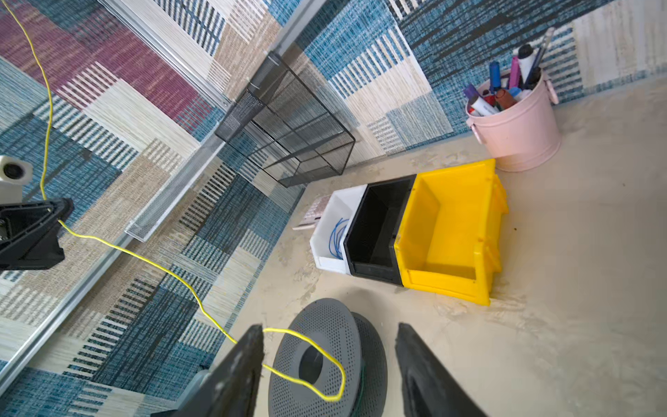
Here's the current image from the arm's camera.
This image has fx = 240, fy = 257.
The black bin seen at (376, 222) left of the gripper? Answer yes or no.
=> no
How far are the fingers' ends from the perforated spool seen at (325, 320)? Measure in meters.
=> 0.331
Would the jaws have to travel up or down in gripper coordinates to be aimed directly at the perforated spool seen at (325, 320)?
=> down
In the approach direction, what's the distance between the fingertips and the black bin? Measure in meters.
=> 0.381
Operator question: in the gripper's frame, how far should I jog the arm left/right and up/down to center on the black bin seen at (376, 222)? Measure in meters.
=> 0.106 right, 0.174 down
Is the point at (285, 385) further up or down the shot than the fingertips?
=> down
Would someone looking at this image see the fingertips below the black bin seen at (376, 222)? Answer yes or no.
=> yes
